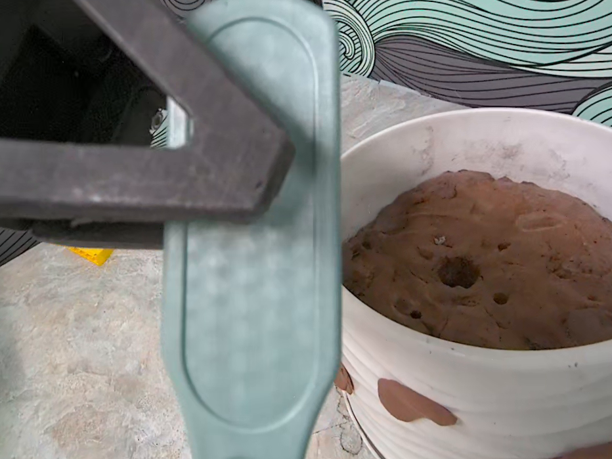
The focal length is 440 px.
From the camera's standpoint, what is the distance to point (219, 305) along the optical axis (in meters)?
0.076

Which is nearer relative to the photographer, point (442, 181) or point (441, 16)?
point (442, 181)

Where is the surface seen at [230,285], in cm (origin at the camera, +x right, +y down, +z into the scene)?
(-1.3, 0.9, 7.6)

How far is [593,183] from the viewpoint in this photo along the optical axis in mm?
291

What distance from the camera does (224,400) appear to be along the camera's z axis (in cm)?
7.6

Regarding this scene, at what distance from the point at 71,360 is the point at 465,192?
38.3 cm

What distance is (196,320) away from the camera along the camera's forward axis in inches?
2.96

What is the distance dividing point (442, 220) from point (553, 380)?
11.0 cm

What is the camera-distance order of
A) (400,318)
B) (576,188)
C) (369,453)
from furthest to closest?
(369,453) → (576,188) → (400,318)

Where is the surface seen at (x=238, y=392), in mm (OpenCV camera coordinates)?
(-12, 25, 76)

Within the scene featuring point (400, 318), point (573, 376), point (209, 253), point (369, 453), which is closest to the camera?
point (209, 253)

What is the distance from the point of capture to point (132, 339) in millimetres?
430

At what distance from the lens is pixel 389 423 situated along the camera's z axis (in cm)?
27.0

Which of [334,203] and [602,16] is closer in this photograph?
[334,203]

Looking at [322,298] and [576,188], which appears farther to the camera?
[576,188]

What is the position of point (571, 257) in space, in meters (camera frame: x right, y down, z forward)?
(0.140, 0.012, 0.269)

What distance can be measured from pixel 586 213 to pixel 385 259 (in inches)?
4.52

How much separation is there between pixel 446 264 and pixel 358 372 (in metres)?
0.077

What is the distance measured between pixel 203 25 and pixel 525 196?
26.5 cm

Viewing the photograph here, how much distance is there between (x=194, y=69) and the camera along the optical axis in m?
0.065

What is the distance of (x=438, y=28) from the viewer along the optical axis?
2.251 ft

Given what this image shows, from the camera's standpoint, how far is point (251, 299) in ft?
0.250

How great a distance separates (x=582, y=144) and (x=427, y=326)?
5.56 inches
